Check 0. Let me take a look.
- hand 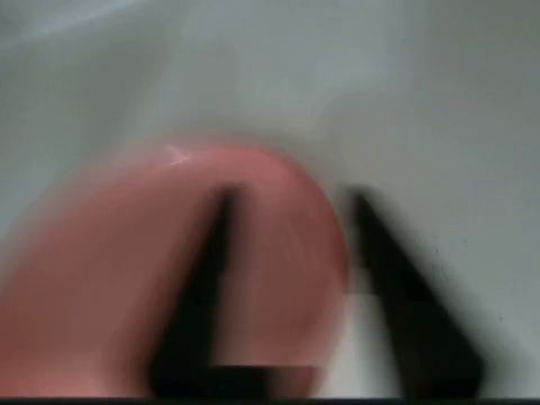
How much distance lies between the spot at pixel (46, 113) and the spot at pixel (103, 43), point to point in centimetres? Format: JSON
{"answer_cm": 9.9}
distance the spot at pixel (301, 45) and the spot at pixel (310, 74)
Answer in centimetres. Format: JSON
{"answer_cm": 3.3}
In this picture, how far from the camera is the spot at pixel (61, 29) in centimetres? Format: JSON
{"answer_cm": 41.7}
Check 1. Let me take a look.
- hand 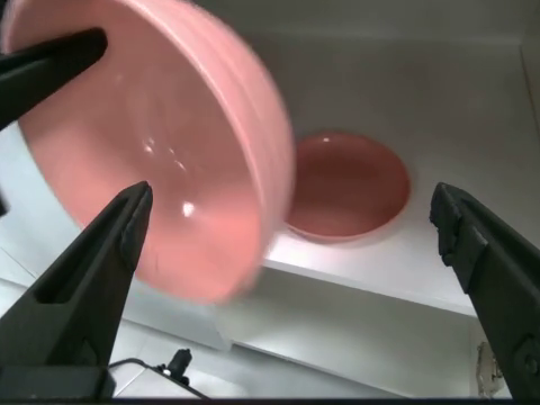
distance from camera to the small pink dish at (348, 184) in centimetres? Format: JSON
{"answer_cm": 42.4}
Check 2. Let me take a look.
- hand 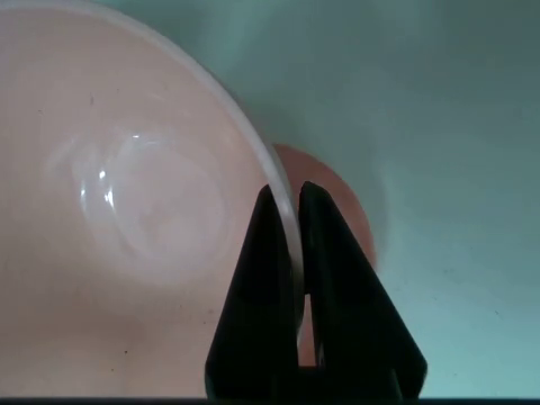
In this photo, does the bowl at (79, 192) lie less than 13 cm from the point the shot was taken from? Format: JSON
{"answer": false}
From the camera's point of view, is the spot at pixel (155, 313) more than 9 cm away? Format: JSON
{"answer": true}
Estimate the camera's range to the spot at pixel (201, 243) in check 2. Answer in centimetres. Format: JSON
{"answer_cm": 17.2}
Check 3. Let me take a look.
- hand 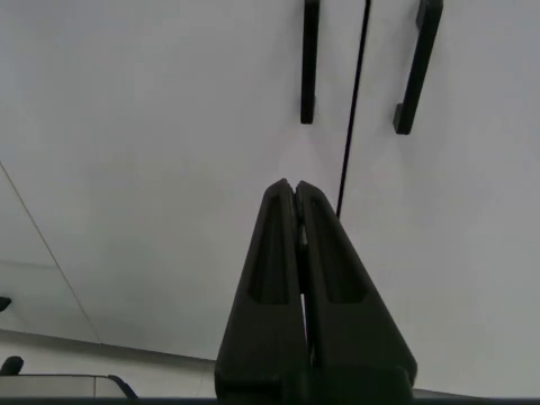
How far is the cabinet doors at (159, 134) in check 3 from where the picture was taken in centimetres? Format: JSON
{"answer_cm": 35.1}
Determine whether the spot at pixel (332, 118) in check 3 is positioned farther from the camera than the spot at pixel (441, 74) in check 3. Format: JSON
{"answer": true}
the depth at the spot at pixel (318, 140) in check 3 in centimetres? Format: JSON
{"answer_cm": 33.7}
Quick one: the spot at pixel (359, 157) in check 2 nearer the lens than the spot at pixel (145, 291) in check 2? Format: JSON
{"answer": false}
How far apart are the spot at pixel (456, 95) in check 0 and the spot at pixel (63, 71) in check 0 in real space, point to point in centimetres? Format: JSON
{"answer_cm": 35.1}
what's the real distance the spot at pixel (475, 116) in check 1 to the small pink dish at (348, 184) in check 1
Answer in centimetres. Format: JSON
{"answer_cm": 20.8}
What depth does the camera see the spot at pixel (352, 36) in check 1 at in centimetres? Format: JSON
{"answer_cm": 63.1}
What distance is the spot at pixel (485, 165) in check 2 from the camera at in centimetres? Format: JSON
{"answer_cm": 20.0}
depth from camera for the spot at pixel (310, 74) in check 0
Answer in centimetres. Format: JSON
{"answer_cm": 23.5}
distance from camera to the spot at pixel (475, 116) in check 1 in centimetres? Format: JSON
{"answer_cm": 47.5}
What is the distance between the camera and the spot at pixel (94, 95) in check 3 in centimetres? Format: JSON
{"answer_cm": 33.0}
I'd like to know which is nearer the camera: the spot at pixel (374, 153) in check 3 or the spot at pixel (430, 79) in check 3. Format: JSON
{"answer": "spot at pixel (430, 79) in check 3"}
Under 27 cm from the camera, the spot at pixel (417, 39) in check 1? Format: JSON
{"answer": false}
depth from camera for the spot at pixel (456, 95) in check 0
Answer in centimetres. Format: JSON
{"answer_cm": 19.5}
